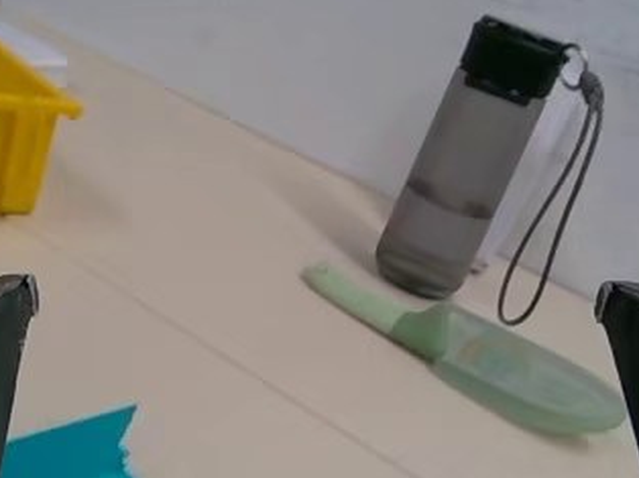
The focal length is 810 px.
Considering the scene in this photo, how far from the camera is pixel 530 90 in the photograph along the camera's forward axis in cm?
57.7

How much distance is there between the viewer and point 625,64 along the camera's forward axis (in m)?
0.74

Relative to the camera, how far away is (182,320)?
18.63 inches

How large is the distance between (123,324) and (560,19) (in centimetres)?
51.6

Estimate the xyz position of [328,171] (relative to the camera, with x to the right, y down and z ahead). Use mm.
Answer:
(8, -70, 853)

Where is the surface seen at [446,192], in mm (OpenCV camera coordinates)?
(93, -34, 604)

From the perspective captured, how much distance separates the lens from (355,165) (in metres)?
0.84

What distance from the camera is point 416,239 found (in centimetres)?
61.8

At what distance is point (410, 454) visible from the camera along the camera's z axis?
420 millimetres

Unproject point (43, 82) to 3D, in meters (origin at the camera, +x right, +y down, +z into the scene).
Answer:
(-0.166, -0.094, 0.475)

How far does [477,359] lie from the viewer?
20.46 inches

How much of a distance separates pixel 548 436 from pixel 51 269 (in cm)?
31.9

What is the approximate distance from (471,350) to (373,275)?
14.2 cm

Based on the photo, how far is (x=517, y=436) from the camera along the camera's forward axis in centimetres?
48.4

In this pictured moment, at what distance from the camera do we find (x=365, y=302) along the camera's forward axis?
22.81 inches
